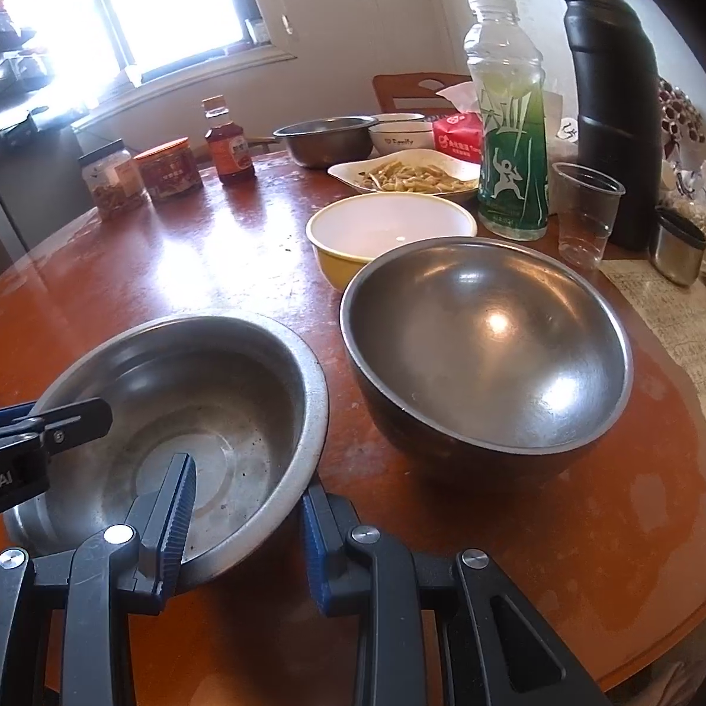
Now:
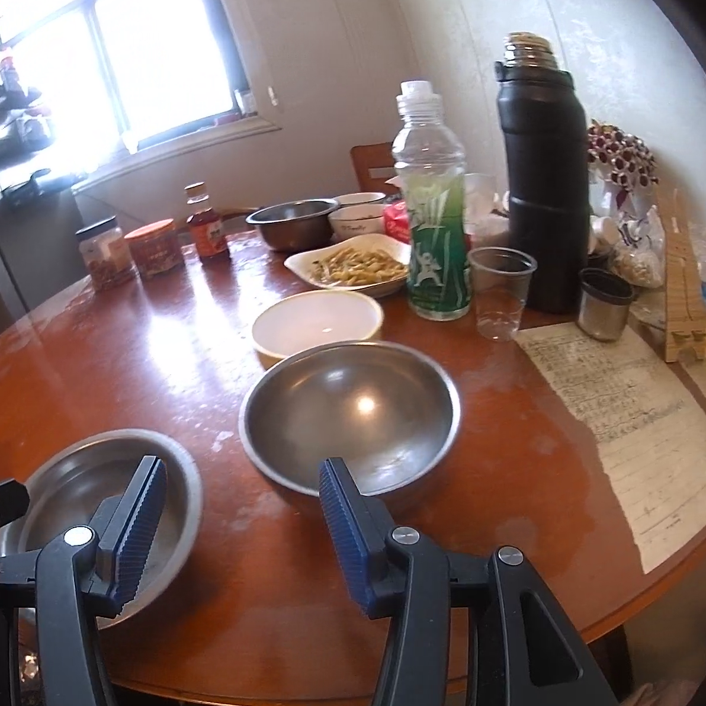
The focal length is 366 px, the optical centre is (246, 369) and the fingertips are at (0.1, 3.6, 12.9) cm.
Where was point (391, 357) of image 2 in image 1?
[519, 261]
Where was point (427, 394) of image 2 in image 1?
[574, 312]
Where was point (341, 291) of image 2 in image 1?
[410, 195]
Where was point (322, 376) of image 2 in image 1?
[433, 280]
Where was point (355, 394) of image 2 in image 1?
[479, 307]
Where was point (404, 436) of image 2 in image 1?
[548, 366]
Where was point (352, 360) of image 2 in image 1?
[470, 261]
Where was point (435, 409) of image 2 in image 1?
[587, 333]
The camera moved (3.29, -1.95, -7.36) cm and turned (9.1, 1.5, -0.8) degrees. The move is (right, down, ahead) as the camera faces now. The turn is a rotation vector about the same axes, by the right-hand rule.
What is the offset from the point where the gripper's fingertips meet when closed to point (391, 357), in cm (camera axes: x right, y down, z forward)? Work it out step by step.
In image 1: (519, 261)
Lens distortion: too large to triangulate
Depth by eye ≈ 21.2 cm
Right of the camera ≈ 8.9 cm
Down from the camera ≈ -0.7 cm
Offset = (right, down, depth) - fingertips = (8.9, -0.7, 21.2) - (0.1, 3.6, 12.9) = (8.8, -4.3, 8.3) cm
Is that point where the fingertips would close? no
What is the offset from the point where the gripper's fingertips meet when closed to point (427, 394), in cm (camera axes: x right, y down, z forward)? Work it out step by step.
In image 1: (574, 312)
Lens distortion: too large to triangulate
Depth by eye ≈ 18.7 cm
Right of the camera ≈ 10.1 cm
Down from the camera ≈ 1.4 cm
Offset = (right, down, depth) - fingertips = (10.1, 1.4, 18.7) - (0.1, 3.6, 12.9) = (10.0, -2.2, 5.8) cm
Is that point where the fingertips would close? no
